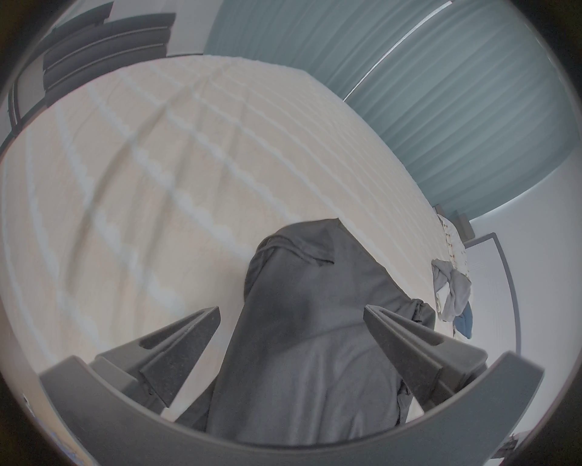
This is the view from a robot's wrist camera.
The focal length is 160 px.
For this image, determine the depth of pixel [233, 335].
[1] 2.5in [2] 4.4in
[2]
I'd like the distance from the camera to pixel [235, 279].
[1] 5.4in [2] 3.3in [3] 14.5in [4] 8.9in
[1]
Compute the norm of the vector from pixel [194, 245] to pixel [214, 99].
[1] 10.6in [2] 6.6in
[1]
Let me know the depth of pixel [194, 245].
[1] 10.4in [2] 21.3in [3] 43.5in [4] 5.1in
[4]
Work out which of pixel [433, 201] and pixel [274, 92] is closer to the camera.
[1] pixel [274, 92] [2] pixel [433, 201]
[1]
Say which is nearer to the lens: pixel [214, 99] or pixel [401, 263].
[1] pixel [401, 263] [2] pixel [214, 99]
[2]
